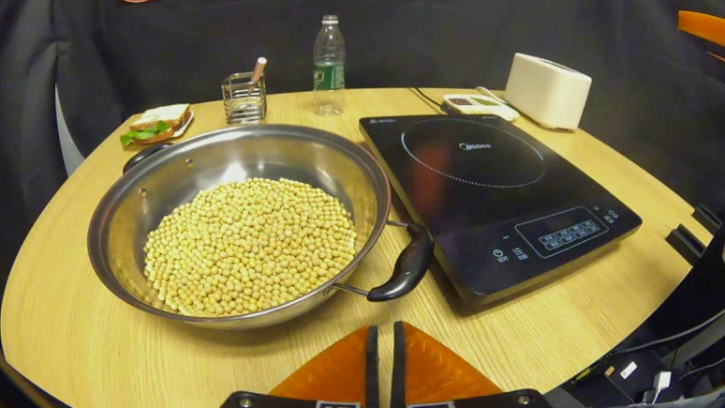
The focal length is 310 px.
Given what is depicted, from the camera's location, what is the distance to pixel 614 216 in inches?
10.03

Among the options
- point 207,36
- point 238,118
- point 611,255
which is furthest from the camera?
point 207,36

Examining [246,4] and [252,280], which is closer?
[252,280]

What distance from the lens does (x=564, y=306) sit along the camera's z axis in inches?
8.50

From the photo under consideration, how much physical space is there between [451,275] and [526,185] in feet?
0.564

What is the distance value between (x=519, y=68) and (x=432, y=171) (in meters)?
0.531

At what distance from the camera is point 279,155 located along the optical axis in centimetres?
33.8

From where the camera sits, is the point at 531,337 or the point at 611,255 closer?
the point at 531,337

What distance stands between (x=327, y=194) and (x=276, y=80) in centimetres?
64.1

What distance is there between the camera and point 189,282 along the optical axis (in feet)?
0.679

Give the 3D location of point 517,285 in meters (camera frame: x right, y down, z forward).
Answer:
(0.115, 0.072, 0.196)

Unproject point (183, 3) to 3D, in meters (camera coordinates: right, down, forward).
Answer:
(-0.499, -0.591, 0.516)

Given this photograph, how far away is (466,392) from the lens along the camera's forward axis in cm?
7.5

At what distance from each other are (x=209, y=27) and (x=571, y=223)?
0.916 metres

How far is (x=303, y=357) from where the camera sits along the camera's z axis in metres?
0.187

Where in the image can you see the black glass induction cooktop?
[494, 198]

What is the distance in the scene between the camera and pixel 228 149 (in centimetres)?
32.8

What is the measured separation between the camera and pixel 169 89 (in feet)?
2.280
